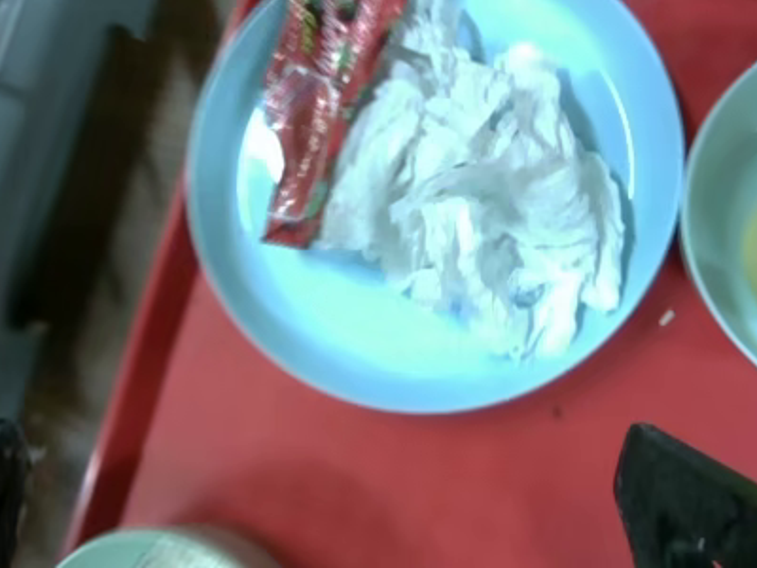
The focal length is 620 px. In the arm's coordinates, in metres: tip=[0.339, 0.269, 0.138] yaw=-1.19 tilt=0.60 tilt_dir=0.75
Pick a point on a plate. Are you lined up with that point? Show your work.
Plate: at (385, 353)
Going straight down, the gripper lands at: (414, 362)
Error right in the picture ~ -0.012 m
Error up in the picture ~ 0.004 m
Picture right, in the arm's axes = (cos(yaw), sin(yaw)) = (cos(-1.19), sin(-1.19)) = (0.372, -0.928)
Picture up, in the arm's axes = (-sin(yaw), cos(yaw)) = (0.928, 0.372)
Move = error right * picture right + error up * picture up = -0.012 * (0.372, -0.928) + 0.004 * (0.928, 0.372) = (-0.001, 0.013) m
Target = tip + move = (0.339, 0.269) + (-0.001, 0.013) = (0.338, 0.282) m
Distance to move = sqrt((-0.001)**2 + 0.013**2) = 0.013 m
Lined up (within 0.02 m)? 0.013 < 0.02, so yes
